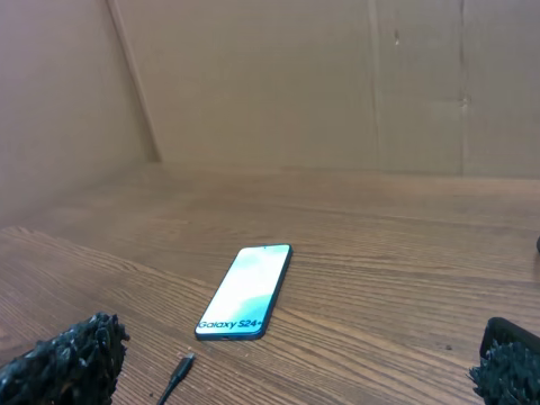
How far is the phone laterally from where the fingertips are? 73 mm left.
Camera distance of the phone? 384 mm.
